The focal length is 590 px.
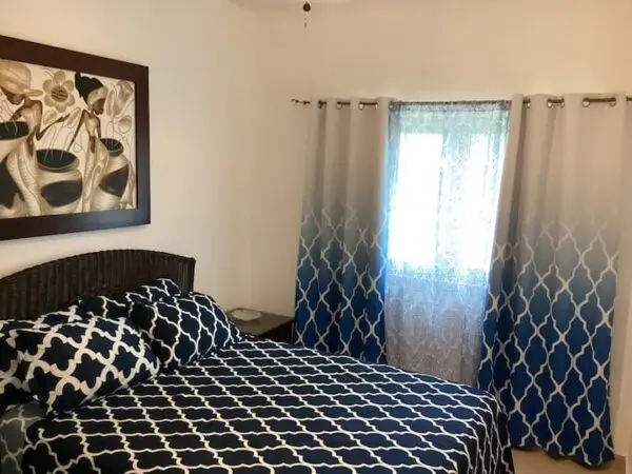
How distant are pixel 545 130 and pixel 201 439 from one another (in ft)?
7.39

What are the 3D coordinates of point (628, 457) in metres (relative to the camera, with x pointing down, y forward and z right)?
(1.15, 3.05, 1.63)

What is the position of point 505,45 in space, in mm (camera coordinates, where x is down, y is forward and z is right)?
(-1027, 3145, 1016)

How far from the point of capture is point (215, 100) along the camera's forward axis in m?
3.57

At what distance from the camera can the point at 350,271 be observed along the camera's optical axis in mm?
3574

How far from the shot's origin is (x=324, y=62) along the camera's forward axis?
143 inches

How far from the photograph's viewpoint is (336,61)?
3594mm

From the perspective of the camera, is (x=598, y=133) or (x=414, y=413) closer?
(x=414, y=413)

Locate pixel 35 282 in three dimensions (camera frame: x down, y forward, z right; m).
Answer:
(0.20, 2.55, -1.22)

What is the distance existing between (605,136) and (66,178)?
8.58 ft

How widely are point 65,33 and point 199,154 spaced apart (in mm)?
1046

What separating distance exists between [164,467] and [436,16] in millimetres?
2694

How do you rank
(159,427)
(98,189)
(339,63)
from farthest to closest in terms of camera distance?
(339,63) → (98,189) → (159,427)

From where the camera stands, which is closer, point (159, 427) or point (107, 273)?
point (159, 427)

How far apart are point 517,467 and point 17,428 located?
7.96 ft

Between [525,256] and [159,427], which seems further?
[525,256]

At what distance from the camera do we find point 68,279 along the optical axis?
270 cm

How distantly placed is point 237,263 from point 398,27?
1806 mm

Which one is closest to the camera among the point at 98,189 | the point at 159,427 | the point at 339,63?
the point at 159,427

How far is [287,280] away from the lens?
3.96 metres

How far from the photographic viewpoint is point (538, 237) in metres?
3.12

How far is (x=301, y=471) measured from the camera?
6.23 ft

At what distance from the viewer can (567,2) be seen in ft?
9.80
